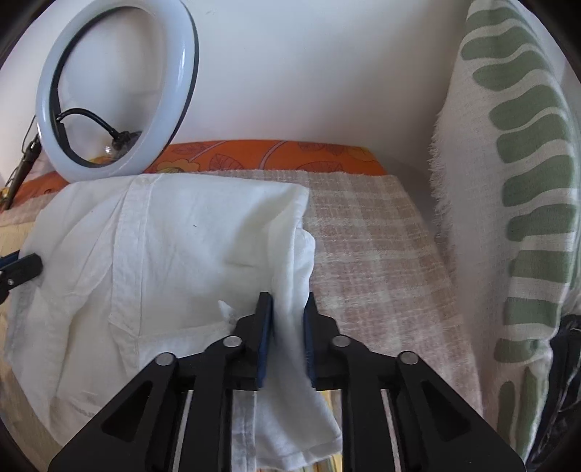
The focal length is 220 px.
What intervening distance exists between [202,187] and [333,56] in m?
0.230

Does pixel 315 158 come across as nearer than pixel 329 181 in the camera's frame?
No

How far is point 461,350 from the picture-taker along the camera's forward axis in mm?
136

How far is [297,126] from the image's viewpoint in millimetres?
286

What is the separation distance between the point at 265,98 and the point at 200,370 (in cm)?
29.2

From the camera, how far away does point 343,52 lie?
0.652 feet

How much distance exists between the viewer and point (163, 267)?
0.397 ft

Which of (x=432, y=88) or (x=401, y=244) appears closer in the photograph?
(x=401, y=244)

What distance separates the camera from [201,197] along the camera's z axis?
5.89 inches

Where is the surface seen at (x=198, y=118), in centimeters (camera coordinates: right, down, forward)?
(-11.7, -16.0, 24.6)

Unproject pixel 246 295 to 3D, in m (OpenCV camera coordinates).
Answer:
(-0.023, 0.030, 0.118)

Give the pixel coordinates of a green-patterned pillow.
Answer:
[516,200]

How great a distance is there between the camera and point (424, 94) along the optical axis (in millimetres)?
242

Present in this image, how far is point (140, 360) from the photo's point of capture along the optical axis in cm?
8.3

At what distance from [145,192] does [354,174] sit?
0.216 m

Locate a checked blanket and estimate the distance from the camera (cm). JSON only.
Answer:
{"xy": [370, 247], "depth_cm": 18.6}

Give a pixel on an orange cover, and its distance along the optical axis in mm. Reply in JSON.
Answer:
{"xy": [276, 156], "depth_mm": 257}

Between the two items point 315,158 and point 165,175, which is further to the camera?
point 315,158

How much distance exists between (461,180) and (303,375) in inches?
10.35

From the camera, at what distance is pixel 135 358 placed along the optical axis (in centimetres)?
8.3
